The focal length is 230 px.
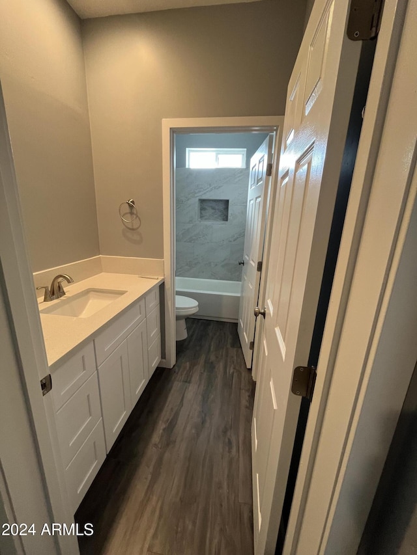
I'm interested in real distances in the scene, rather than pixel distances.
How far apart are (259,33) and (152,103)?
83cm

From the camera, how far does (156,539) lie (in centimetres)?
106

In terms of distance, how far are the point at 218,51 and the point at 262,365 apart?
2040 mm

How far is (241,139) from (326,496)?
376cm

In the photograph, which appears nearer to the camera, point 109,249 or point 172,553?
point 172,553

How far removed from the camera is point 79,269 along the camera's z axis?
1.81 m

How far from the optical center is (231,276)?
3756 millimetres

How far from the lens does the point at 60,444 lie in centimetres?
92

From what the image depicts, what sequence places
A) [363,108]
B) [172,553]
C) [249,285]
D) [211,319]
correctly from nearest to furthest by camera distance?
[363,108] < [172,553] < [249,285] < [211,319]

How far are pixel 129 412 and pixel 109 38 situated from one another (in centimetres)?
260

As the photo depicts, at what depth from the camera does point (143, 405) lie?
1784mm

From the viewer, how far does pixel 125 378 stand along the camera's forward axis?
145 centimetres

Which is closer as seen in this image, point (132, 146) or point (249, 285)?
point (132, 146)

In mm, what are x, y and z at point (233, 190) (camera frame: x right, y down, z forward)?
(374, -1300, 3439)

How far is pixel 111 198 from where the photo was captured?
193 centimetres

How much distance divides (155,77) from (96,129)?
59 centimetres

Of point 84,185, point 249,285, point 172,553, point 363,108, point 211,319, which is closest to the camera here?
point 363,108

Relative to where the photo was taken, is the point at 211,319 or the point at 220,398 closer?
the point at 220,398

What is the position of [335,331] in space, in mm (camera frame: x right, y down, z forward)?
(259, 110, 469)

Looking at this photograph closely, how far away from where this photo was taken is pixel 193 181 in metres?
3.52

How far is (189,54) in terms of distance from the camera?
1.59 meters

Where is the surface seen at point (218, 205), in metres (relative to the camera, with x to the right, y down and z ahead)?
(0.16, -1.11, 3.59)

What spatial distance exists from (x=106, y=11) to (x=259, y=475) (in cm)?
289
